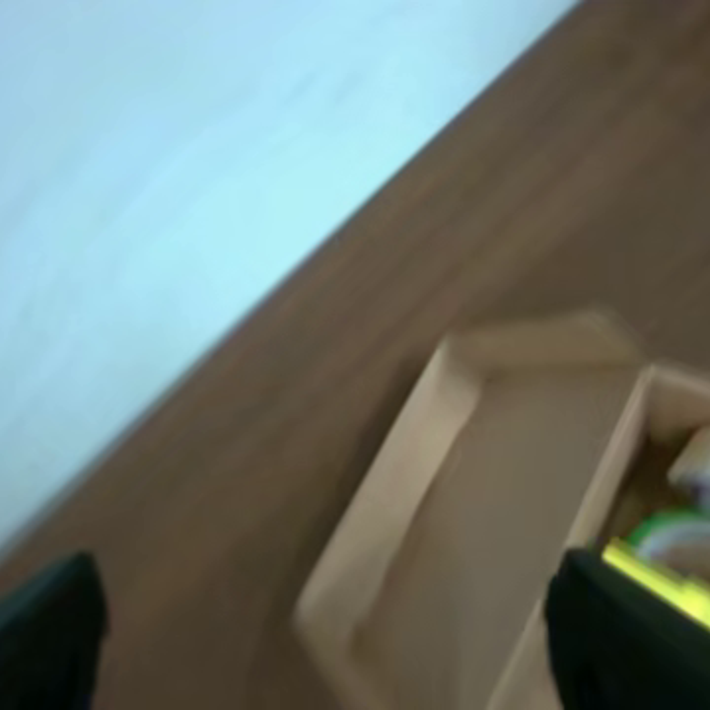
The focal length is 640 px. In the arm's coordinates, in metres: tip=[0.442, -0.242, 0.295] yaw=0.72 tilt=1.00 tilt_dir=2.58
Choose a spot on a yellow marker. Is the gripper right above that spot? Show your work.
Yellow marker: pixel (705, 598)
Spot straight below the gripper: (561, 661)
Gap right in the image ≈ 0.069 m
Gap up in the image ≈ 0.021 m
Image right, in the arm's axes = (cos(yaw), sin(yaw)) = (cos(0.72), sin(0.72)) = (0.752, 0.659)
Image up, in the arm's axes = (-sin(yaw), cos(yaw)) = (-0.659, 0.752)
Move = gap right · image right + gap up · image up = 0.069 · (0.752, 0.659) + 0.021 · (-0.659, 0.752) = (0.038, 0.061) m
Goal = tip + move = (0.442, -0.242) + (0.038, 0.061) = (0.480, -0.181) m
Distance to move = √(0.038² + 0.061²) = 0.072 m
Lined up (within 0.02 m)? 0.072 ≥ 0.02, so no
